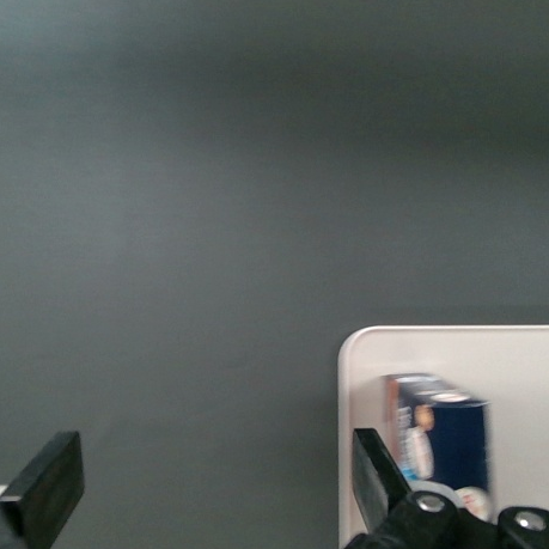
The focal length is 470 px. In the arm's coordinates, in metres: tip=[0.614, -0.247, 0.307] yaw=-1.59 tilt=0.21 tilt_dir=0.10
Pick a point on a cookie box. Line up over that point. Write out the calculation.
Cookie box: pixel (443, 438)
Spot straight below the gripper: (242, 344)
Error right in the picture ≈ 0.152 m
Error up in the picture ≈ -0.060 m
Picture right, in the arm's axes = (cos(yaw), sin(yaw)) = (cos(-1.59), sin(-1.59)) = (-0.019, -1.000)
Picture up, in the arm's axes = (-sin(yaw), cos(yaw)) = (1.000, -0.019)
Move = error right * picture right + error up * picture up = 0.152 * (-0.019, -1.000) + (-0.060) * (1.000, -0.019) = (-0.063, -0.151) m
Target = tip + move = (0.614, -0.247) + (-0.063, -0.151) = (0.551, -0.398) m
Distance to move = sqrt((-0.063)^2 + (-0.151)^2) = 0.164 m
Lined up before moving (within 0.02 m)? 0.164 >= 0.02, so no
